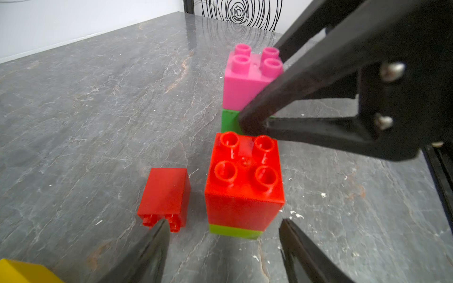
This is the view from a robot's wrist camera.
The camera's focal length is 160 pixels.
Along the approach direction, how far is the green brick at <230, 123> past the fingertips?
That'd be 3.0 centimetres.
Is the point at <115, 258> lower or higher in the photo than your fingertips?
The point at <115, 258> is lower in the photo.
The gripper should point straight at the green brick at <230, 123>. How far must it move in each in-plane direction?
0.3 centimetres right and 5.4 centimetres up should do it.
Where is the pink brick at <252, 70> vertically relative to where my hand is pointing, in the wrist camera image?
It's 8.2 centimetres up.
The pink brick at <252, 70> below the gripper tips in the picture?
No.
